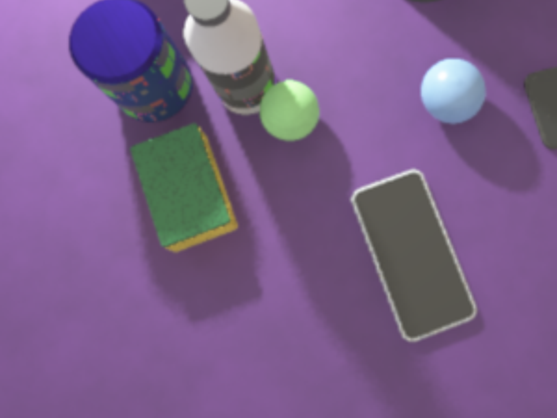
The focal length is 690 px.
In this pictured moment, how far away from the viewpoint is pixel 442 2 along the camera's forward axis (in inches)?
25.50

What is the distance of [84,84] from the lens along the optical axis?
2.214ft

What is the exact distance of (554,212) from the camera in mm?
600

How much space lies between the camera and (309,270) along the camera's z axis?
2.029 ft

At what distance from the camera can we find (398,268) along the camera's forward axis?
1.971 ft

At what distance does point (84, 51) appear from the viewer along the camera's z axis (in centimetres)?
56.0

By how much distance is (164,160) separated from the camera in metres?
0.611

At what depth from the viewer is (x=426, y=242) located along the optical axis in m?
0.602
